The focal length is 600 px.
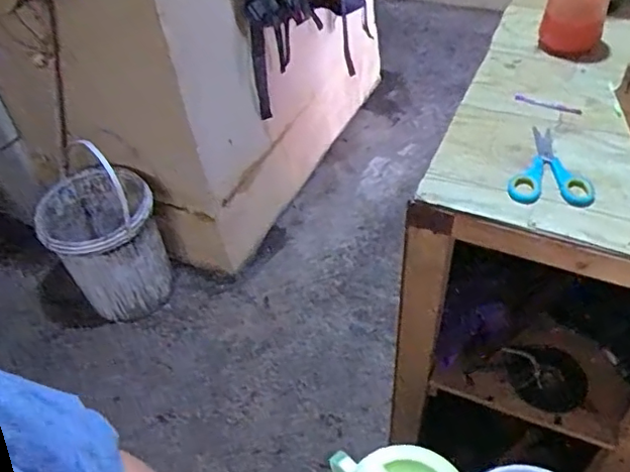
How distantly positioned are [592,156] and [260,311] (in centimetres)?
133.8

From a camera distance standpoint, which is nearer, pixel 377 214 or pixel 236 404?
pixel 236 404

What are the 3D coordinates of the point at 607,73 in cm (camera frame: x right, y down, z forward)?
(35.3, -19.7, 72.3)

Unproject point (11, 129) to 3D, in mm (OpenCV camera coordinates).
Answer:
(-921, -323, 1819)

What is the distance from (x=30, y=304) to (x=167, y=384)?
61.4 cm

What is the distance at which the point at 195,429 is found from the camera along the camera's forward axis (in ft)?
5.30

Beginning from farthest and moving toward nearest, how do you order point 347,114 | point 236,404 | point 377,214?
1. point 347,114
2. point 377,214
3. point 236,404

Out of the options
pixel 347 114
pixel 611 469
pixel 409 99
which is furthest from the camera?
pixel 409 99

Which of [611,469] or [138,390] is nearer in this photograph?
[611,469]

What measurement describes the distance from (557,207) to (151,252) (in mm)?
1388

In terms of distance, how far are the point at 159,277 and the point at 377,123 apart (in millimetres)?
1183

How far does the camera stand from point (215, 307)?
6.233 feet

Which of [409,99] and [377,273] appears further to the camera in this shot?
[409,99]

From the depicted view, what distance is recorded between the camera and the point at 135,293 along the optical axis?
1776mm

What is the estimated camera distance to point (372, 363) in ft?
5.42

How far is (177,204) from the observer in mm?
1838

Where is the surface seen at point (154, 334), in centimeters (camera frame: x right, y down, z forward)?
(-48.9, 30.1, 183.3)

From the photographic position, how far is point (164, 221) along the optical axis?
74.11 inches

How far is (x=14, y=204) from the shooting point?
6.631ft

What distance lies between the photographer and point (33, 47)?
5.112ft

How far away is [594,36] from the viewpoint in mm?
754

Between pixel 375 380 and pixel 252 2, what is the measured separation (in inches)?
41.91

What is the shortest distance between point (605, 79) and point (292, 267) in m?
1.34
